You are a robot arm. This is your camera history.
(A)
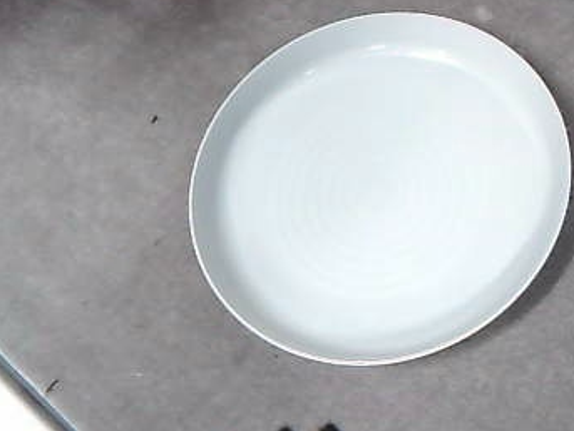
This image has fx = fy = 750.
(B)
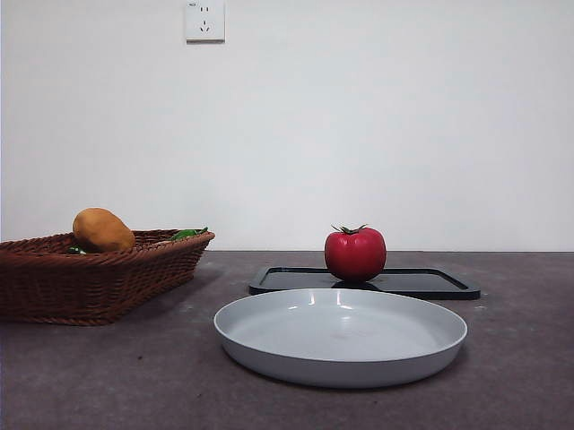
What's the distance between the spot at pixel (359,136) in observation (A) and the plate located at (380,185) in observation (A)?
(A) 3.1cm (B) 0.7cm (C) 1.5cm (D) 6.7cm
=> A
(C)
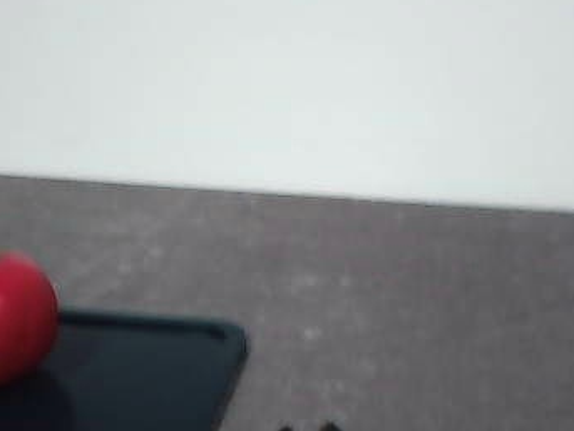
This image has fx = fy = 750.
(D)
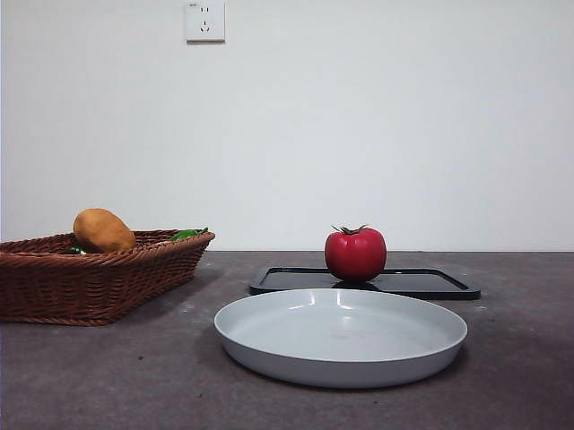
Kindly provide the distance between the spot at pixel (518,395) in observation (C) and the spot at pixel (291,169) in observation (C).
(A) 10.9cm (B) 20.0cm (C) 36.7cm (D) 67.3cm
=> C
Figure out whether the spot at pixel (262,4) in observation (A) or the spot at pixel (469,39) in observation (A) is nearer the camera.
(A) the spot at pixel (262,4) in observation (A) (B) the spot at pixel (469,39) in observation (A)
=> B
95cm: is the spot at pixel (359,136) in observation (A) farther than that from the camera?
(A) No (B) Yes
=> A
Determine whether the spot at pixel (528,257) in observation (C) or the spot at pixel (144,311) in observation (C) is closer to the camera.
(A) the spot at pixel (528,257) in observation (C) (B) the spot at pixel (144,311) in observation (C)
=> B
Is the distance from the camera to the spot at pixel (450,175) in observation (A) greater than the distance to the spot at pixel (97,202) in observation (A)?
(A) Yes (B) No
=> B
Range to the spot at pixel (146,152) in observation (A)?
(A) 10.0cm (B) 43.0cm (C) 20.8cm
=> B
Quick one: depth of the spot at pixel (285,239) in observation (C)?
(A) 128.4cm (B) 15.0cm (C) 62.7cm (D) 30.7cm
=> C
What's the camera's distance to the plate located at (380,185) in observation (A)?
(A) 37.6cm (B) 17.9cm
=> A
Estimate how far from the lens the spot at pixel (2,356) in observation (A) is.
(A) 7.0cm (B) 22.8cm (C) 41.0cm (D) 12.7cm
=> C
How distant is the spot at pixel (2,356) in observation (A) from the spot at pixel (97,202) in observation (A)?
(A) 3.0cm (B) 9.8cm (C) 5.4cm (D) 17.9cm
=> B
